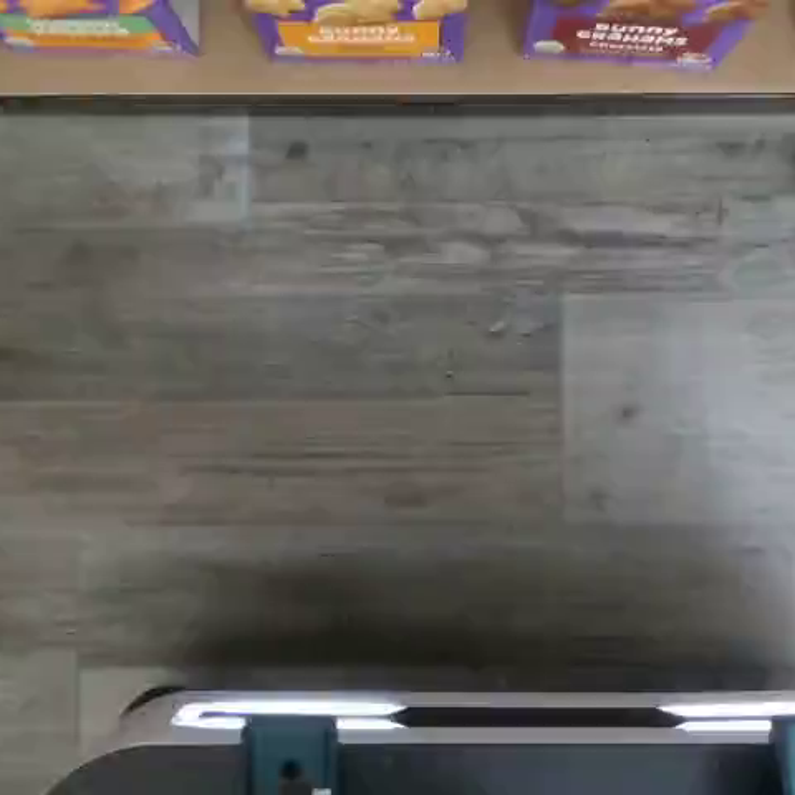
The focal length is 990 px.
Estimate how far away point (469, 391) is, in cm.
79.2
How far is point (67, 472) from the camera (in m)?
0.80
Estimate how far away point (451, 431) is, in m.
0.79
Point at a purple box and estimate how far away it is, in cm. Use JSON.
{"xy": [633, 33], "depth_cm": 65.6}
